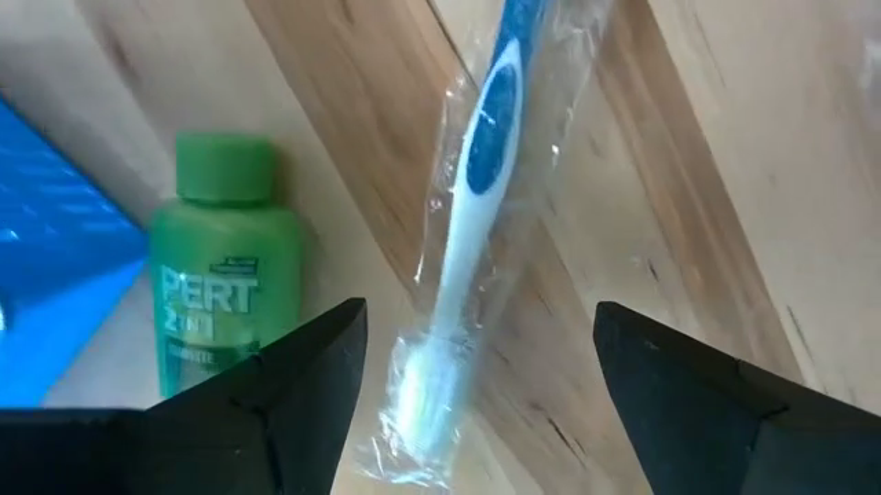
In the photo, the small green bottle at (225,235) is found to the left of the gripper.
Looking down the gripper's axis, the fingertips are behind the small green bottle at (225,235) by 5 millimeters.
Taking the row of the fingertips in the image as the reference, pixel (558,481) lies below it.
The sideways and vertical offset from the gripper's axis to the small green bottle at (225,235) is 63 millimeters to the left and 22 millimeters up.
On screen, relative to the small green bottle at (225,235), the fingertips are lower.
